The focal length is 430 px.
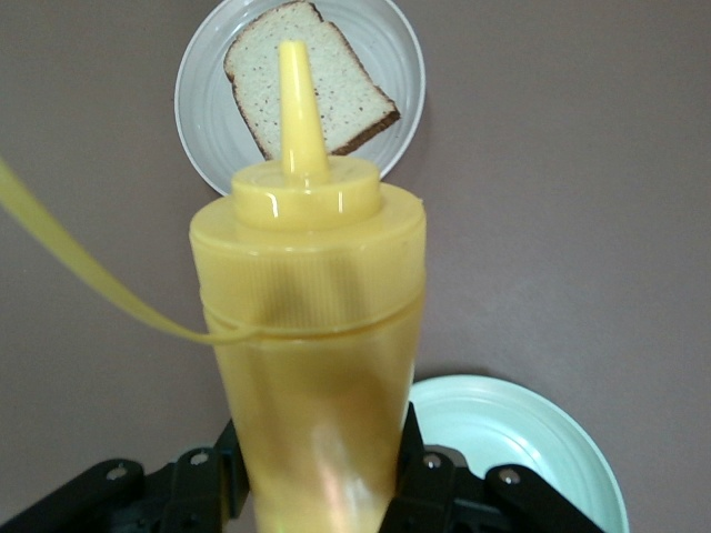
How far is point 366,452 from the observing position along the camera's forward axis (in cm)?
10.6

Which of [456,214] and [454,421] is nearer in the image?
[454,421]

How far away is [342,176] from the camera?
0.293 ft

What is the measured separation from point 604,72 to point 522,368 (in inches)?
9.24

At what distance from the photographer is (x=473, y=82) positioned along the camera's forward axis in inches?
13.36

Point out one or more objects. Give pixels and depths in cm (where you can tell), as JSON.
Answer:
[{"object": "bottle", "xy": [306, 334], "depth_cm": 8.5}, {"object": "bread", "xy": [312, 84]}]

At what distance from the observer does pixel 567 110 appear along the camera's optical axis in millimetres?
328

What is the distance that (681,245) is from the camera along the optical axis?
0.309 metres

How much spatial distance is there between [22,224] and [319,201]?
16.43 inches

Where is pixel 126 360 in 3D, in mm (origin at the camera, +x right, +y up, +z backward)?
(-193, -76, -355)

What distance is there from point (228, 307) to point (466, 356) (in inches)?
10.43

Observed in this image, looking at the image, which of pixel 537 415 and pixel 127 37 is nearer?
pixel 537 415

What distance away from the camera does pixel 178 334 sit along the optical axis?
1.152ft

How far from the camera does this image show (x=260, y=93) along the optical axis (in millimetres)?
342

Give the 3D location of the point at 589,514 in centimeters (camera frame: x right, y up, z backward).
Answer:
(15.8, -16.8, -29.1)

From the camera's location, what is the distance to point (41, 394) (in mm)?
362

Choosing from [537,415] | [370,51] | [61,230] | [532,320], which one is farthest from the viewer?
[61,230]

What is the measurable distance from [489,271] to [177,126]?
28.7 cm
